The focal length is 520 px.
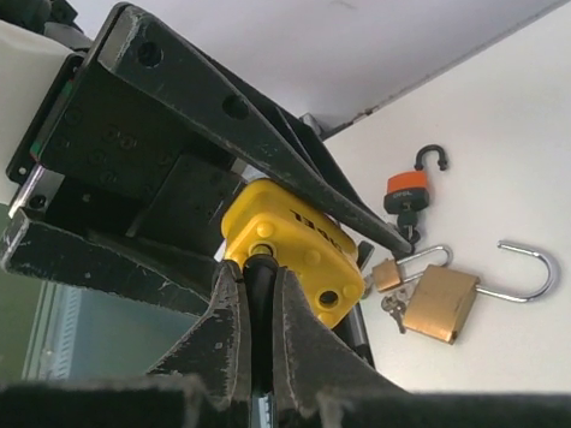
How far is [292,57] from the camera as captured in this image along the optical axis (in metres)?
0.68

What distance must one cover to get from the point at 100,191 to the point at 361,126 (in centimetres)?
53.3

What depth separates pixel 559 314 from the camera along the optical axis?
42.8 cm

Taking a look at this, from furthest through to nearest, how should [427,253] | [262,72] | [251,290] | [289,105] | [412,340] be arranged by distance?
[289,105]
[262,72]
[427,253]
[412,340]
[251,290]

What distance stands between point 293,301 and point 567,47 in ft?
1.89

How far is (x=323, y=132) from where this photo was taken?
0.74 metres

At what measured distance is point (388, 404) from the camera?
34 millimetres

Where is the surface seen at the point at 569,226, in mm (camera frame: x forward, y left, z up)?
(461, -249, -11)

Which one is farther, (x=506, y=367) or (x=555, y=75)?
(x=555, y=75)

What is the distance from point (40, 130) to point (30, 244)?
0.125ft

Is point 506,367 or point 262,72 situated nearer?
point 506,367

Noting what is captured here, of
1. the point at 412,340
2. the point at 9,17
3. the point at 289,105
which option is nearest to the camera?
the point at 9,17

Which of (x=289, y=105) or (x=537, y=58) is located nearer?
(x=537, y=58)

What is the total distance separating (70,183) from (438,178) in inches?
18.08

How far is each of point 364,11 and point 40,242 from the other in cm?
57.5

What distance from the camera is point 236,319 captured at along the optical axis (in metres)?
0.10

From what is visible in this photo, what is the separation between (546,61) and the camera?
0.57m

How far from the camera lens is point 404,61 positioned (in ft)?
2.31

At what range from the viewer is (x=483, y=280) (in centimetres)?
47.9

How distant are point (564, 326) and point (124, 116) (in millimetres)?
392

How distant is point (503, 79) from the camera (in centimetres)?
58.8

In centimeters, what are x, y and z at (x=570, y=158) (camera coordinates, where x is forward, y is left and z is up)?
(49.4, -26.8, 5.3)

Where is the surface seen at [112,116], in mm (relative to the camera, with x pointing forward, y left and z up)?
(172, 58, 33)
